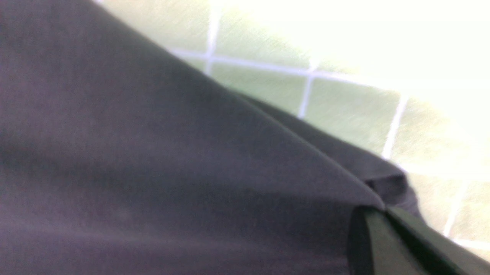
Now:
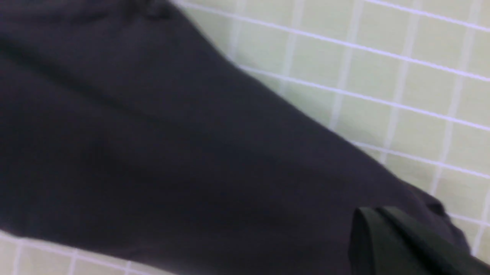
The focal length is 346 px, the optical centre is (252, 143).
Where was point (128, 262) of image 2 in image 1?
out of view
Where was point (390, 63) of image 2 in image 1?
out of view
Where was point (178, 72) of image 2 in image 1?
out of view
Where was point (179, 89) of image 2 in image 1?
out of view
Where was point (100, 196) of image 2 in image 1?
out of view
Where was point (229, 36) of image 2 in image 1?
out of view
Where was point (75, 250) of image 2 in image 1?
out of view
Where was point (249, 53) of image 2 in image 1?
out of view
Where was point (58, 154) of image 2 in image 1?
out of view
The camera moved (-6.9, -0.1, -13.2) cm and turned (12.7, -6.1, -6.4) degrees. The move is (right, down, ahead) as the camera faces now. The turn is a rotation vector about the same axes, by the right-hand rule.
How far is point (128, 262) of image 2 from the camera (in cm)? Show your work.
Match in image 1: out of view, so can't triangulate
Estimated depth ≈ 30.0 cm
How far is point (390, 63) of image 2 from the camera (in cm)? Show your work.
Match in image 1: out of view, so can't triangulate
Estimated depth ≈ 28.4 cm
